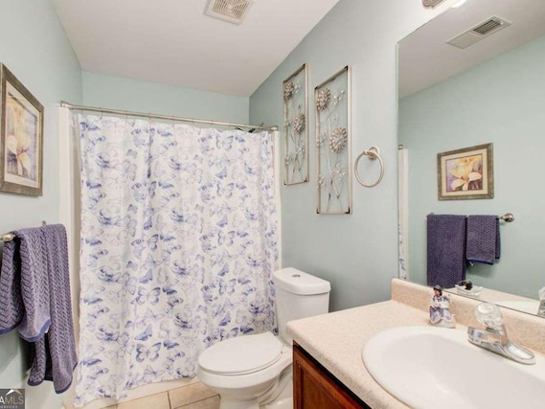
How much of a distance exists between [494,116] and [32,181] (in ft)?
5.80

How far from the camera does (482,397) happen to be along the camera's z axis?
0.71 meters

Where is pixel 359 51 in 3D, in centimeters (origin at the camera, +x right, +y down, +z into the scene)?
(44, -77, 136)

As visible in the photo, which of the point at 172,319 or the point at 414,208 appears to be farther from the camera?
the point at 172,319

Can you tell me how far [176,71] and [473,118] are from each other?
2.15 m

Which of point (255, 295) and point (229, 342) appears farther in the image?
point (255, 295)

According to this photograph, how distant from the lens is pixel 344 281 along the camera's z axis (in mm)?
1489

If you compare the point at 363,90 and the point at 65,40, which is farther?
the point at 65,40

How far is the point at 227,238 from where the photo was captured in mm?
2075

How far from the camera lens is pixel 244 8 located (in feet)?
5.02

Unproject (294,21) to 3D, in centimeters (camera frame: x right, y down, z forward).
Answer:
(13, -113, 166)

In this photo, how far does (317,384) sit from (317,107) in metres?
1.42

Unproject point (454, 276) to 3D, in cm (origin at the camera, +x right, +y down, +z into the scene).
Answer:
(67, 26, 100)

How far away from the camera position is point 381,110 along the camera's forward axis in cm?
124

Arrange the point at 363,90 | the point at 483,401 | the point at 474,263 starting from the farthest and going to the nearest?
the point at 363,90 > the point at 474,263 > the point at 483,401

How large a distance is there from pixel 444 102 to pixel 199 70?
190cm

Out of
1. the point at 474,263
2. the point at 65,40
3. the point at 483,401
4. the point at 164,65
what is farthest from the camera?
the point at 164,65

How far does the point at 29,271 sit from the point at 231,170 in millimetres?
1400

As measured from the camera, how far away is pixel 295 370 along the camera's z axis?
958 millimetres

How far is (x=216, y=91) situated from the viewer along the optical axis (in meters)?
2.66

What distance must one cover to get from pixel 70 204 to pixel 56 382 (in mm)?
1007

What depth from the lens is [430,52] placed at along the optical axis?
1056 mm

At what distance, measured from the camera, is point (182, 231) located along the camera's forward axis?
1887mm
